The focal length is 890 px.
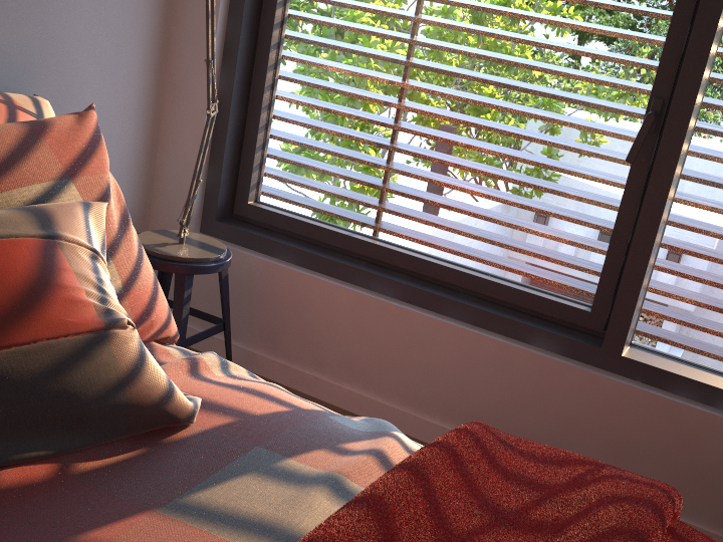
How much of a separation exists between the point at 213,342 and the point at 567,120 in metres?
1.46

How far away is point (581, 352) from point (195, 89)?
1.56 metres

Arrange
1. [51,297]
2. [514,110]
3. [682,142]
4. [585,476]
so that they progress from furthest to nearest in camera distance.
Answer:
1. [514,110]
2. [682,142]
3. [585,476]
4. [51,297]

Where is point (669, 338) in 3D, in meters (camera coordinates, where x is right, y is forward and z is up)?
(0.92, 2.64, -0.20)

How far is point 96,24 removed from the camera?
2753mm

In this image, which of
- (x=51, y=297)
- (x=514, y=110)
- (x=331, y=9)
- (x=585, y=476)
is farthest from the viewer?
(x=331, y=9)

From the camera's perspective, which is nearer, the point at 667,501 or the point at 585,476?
the point at 667,501

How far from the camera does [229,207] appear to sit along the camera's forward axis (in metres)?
3.24

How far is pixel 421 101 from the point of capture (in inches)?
113

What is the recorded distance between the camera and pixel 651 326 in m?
2.66

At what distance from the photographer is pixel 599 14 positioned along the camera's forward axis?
257 cm

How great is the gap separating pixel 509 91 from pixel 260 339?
120cm

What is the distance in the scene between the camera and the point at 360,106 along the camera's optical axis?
297 cm

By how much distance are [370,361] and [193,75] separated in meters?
1.14

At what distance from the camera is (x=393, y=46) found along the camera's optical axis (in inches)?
113

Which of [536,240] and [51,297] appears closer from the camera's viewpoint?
[51,297]

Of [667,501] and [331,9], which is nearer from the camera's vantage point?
[667,501]

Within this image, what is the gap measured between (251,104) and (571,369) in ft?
4.66

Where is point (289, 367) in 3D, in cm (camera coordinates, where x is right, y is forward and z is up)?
(-25, 307, -34)

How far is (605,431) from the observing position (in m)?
2.61

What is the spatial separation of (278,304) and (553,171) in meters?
1.03

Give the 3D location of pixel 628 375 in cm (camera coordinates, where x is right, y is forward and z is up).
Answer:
(78, 259, -31)

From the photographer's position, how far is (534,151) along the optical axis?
273 centimetres
